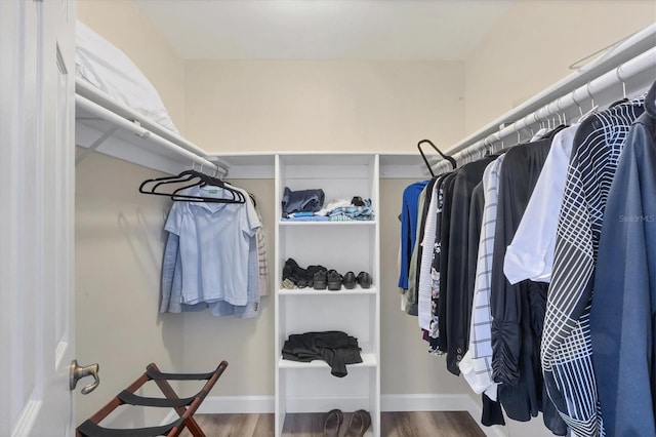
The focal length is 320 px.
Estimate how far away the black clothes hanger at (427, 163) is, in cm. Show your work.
Edges: (417, 141), (434, 176)
Real size ≈ 19.3 cm
Size in pixels = √((434 - 417)² + (176 - 141)²) = 39 px
Distance = focal length × real size / size in pixels = 320 × 19.3 / 39 = 158.4 cm
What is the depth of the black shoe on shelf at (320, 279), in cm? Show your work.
Edges: (320, 270), (320, 289)
Real size ≈ 11.8 cm
Size in pixels = 289 - 270 = 19 px
Distance = focal length × real size / size in pixels = 320 × 11.8 / 19 = 198.7 cm
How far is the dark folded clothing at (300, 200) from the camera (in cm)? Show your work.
Edges: (281, 202), (324, 202)
Real size ≈ 26.7 cm
Size in pixels = 324 - 281 = 43 px
Distance = focal length × real size / size in pixels = 320 × 26.7 / 43 = 198.7 cm
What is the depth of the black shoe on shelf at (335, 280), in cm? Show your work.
Edges: (334, 269), (334, 290)
Real size ≈ 12.5 cm
Size in pixels = 290 - 269 = 21 px
Distance = focal length × real size / size in pixels = 320 × 12.5 / 21 = 190.5 cm
